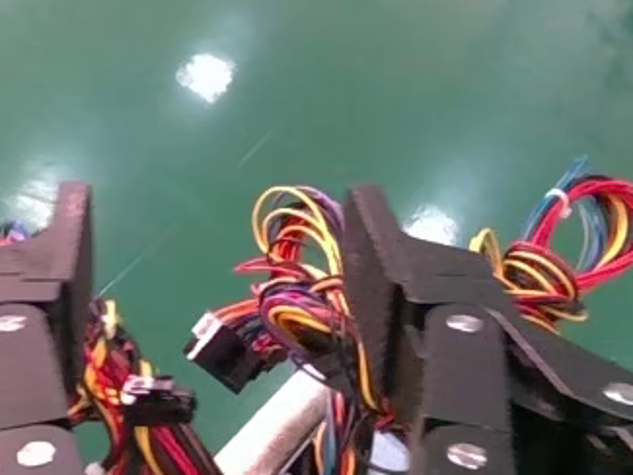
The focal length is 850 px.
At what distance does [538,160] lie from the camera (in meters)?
2.548

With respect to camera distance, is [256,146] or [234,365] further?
[256,146]

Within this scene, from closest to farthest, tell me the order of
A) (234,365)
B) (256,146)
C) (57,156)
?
(234,365), (57,156), (256,146)

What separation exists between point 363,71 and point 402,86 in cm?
12.1

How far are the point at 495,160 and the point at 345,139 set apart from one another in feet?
1.583

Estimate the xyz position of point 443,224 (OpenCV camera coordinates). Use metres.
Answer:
(0.293, -0.034, 2.134)

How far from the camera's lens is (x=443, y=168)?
90.83 inches

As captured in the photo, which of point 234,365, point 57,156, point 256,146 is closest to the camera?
point 234,365

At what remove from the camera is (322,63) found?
2408 mm

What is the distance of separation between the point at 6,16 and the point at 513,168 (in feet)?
4.643

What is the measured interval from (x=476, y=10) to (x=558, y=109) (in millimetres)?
505

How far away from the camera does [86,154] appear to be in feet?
5.728

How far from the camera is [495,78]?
278.4cm

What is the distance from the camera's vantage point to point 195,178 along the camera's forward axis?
1843 millimetres

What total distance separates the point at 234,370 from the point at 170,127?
65.16 inches

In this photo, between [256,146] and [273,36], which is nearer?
[256,146]

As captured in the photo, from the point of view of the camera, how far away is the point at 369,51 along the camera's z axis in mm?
2562

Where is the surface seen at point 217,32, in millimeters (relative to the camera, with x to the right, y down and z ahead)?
(-273, -560, 2281)

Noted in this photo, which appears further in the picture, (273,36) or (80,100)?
(273,36)

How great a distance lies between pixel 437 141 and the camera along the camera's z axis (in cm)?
238.5

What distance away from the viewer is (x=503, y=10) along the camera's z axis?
10.371 ft

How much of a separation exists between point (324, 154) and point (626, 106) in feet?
4.520

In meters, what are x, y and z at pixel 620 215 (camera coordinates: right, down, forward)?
(0.139, -0.011, 0.428)
